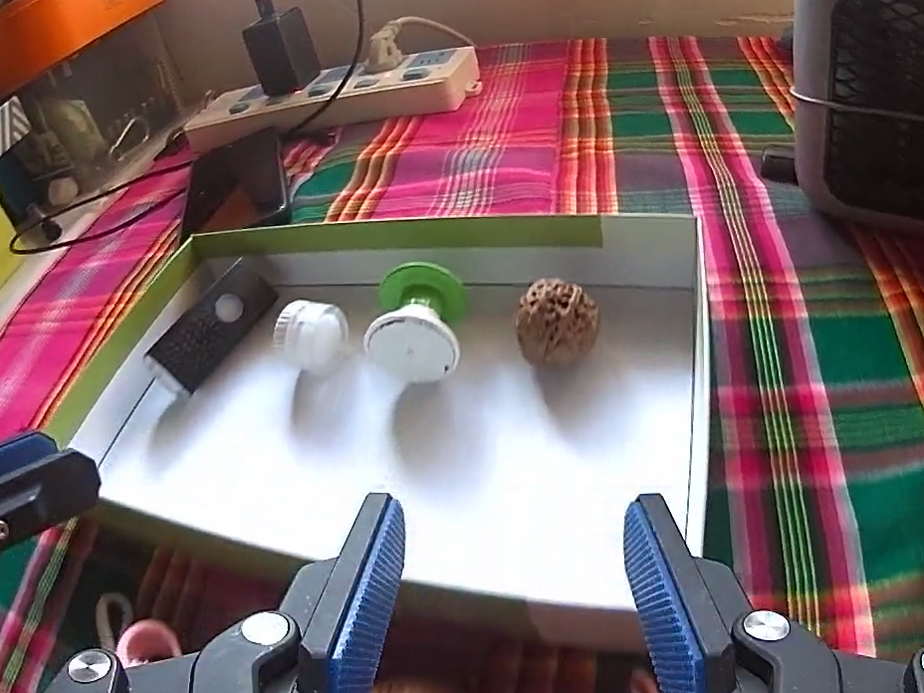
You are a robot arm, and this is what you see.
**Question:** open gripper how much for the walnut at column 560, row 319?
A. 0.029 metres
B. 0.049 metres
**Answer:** A.

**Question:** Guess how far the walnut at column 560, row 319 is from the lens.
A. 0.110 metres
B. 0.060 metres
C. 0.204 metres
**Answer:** C.

